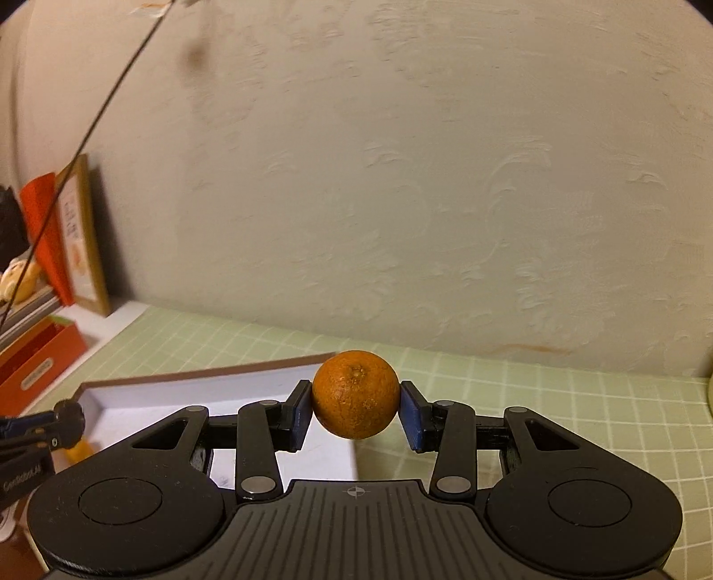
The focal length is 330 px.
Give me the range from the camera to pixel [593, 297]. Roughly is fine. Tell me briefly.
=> About 29 centimetres.
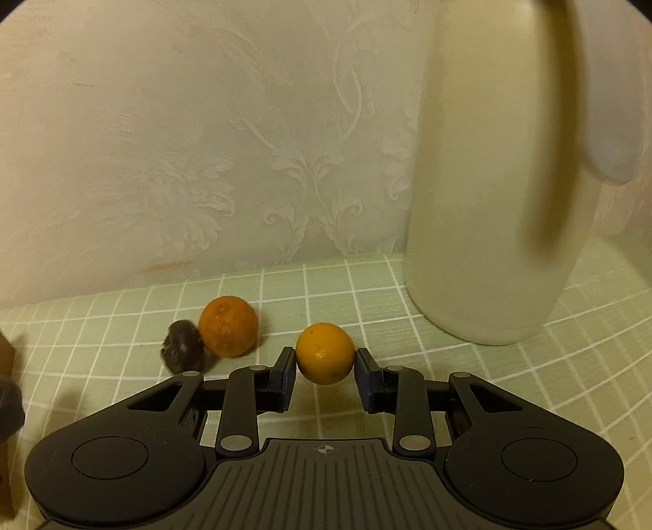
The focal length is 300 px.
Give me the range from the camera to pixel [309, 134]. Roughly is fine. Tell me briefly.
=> About 22 centimetres.
